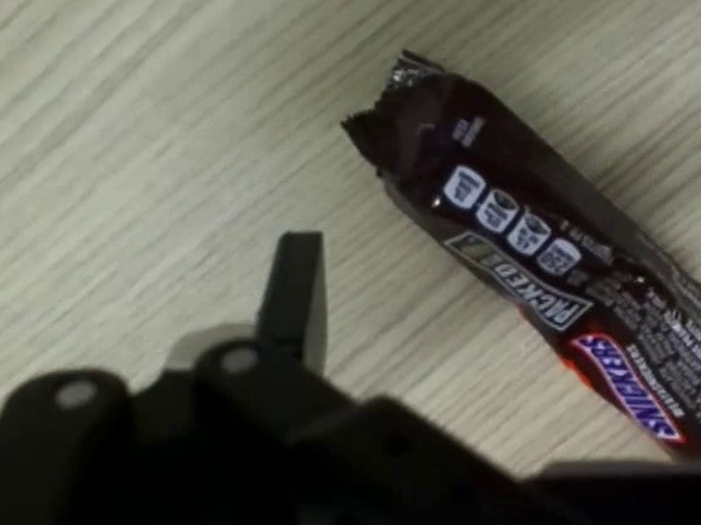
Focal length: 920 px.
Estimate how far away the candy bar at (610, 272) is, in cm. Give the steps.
True size ≈ 3.4 cm
Opposite edges: (547, 341), (647, 233)
Size in the image = √((647 − 547)² + (341 − 233)²) = 147 px
Depth = focal length × true size / size in the image = 920 × 3.4 / 147 = 21.3 cm
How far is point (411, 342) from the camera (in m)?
0.229
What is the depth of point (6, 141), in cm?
21.7
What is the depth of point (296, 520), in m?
0.100
